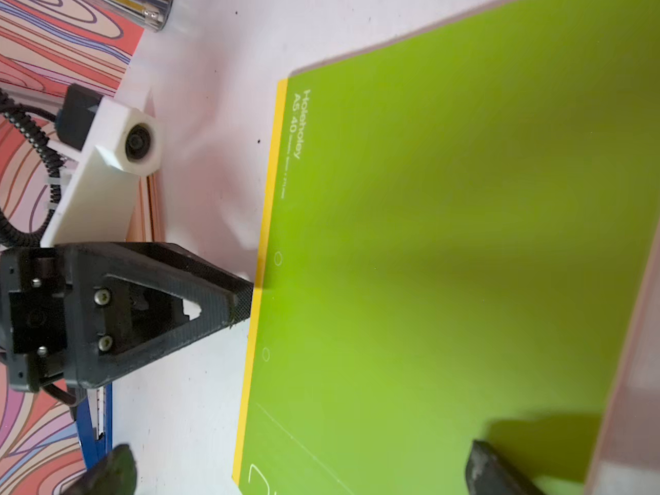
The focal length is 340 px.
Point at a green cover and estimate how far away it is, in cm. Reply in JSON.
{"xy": [476, 150], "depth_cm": 10.2}
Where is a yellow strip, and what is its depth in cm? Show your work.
Pixel: (281, 88)
Edges: (235, 483), (283, 80)
Apparent span = √((283 - 235)² + (483 - 80)²) = 406 px
Physical span ≈ 22.6 cm
Distance from the camera = focal length × physical span / apparent span = 340 × 22.6 / 406 = 18.9 cm
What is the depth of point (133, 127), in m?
0.201
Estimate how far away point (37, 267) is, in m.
0.177
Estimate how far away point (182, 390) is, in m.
0.299
